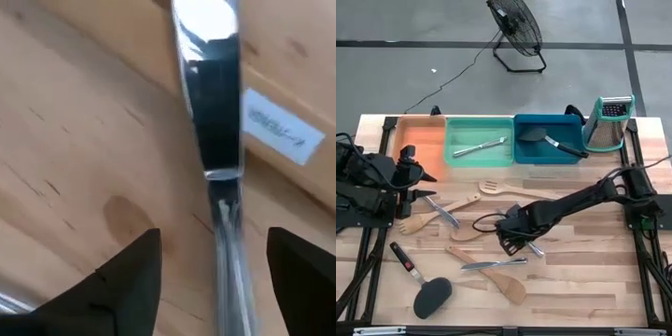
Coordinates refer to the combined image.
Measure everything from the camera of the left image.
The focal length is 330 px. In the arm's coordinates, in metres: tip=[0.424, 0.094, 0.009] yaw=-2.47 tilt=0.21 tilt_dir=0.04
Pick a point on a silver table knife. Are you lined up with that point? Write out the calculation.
Silver table knife: at (213, 152)
Going straight down, the gripper lands at: (221, 228)
Gap right in the picture: about -0.003 m
Gap up in the picture: about 0.030 m
Picture right, in the arm's axes = (cos(yaw), sin(yaw)) = (cos(-2.47), sin(-2.47)) = (-0.783, -0.622)
Picture up, in the arm's axes = (-sin(yaw), cos(yaw)) = (0.622, -0.783)
Move = gap right * picture right + gap up * picture up = -0.003 * (-0.783, -0.622) + 0.030 * (0.622, -0.783) = (0.021, -0.022) m
Goal = tip + move = (0.424, 0.094) + (0.021, -0.022) = (0.445, 0.072) m
Distance to move = sqrt(0.021^2 + (-0.022)^2) = 0.030 m
Lined up (within 0.02 m)? 0.030 >= 0.02, so no
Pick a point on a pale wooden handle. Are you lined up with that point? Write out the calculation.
Pale wooden handle: at (335, 152)
Going straight down, the gripper lands at: (221, 228)
Gap right in the picture: about 0.036 m
Gap up in the picture: about 0.029 m
Picture right, in the arm's axes = (cos(yaw), sin(yaw)) = (cos(-2.47), sin(-2.47)) = (-0.783, -0.622)
Picture up, in the arm's axes = (-sin(yaw), cos(yaw)) = (0.622, -0.783)
Move = gap right * picture right + gap up * picture up = 0.036 * (-0.783, -0.622) + 0.029 * (0.622, -0.783) = (-0.010, -0.045) m
Goal = tip + move = (0.424, 0.094) + (-0.010, -0.045) = (0.414, 0.049) m
Distance to move = sqrt((-0.010)^2 + (-0.045)^2) = 0.046 m
Lined up (within 0.02 m)? 0.046 >= 0.02, so no
